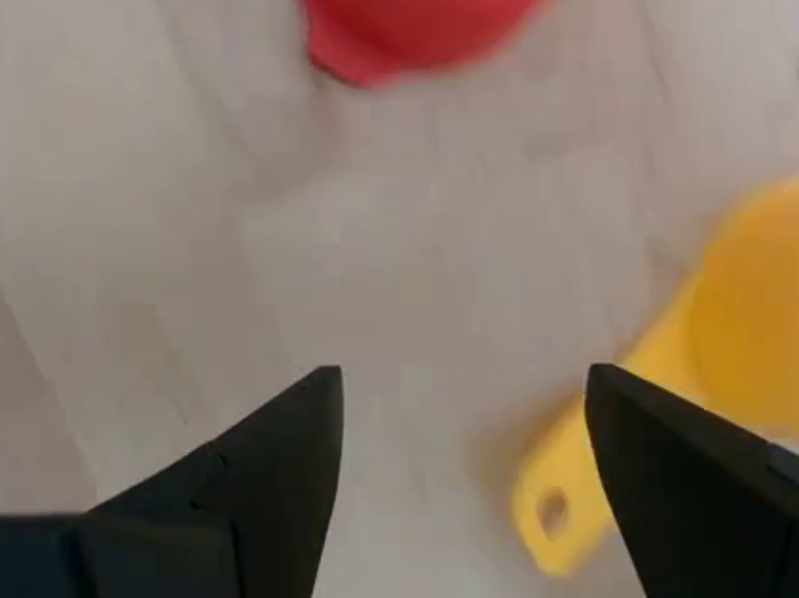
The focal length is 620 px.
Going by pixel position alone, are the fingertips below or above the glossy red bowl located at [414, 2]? below
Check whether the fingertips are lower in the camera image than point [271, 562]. no
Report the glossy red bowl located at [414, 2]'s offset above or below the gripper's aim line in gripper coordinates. 6.5 cm up
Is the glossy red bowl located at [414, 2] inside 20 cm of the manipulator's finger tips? yes
